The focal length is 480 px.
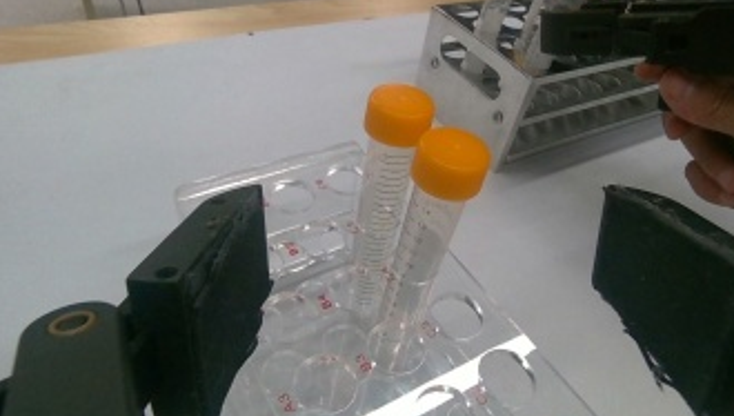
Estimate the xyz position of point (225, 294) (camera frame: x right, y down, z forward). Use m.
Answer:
(-0.022, 0.014, 0.076)

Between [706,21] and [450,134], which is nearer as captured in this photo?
[450,134]

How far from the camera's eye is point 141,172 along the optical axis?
11.21 inches

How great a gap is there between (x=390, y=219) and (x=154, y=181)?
0.17 metres

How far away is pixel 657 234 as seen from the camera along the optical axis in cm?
8.1

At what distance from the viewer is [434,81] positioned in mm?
355

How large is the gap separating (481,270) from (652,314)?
0.18 m

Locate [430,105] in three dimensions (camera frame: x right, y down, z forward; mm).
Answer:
(20, -32, 149)

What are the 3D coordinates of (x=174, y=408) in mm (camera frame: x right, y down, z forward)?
(-28, 29, 71)

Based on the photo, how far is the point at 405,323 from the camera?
0.501 feet

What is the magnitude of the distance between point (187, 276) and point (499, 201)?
10.41 inches

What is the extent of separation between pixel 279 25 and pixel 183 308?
0.47m

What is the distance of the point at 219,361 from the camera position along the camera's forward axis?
7.5 centimetres

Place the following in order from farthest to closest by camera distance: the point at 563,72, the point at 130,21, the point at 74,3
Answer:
the point at 74,3, the point at 130,21, the point at 563,72

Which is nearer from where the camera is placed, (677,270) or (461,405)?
(677,270)

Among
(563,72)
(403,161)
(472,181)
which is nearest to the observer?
(472,181)

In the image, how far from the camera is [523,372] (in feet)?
0.48

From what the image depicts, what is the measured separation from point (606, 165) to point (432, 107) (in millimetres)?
253

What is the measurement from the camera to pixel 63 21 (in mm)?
1809

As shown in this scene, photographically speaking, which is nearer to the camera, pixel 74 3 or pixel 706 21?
pixel 706 21

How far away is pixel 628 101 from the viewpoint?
367 mm

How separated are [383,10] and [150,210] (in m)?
0.39

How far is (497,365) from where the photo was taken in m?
0.15
